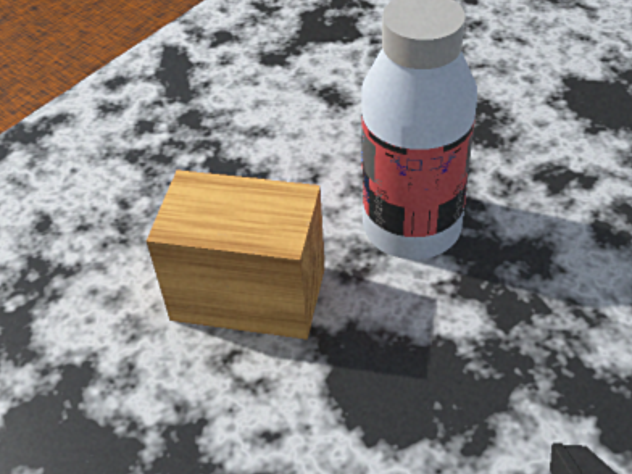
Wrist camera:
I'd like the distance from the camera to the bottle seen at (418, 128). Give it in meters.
0.325

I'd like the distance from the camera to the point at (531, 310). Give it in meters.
0.361

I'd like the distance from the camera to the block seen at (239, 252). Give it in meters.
0.322

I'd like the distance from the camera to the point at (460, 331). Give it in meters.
0.356

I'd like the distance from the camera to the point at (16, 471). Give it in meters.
0.323

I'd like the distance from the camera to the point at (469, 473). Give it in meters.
0.314

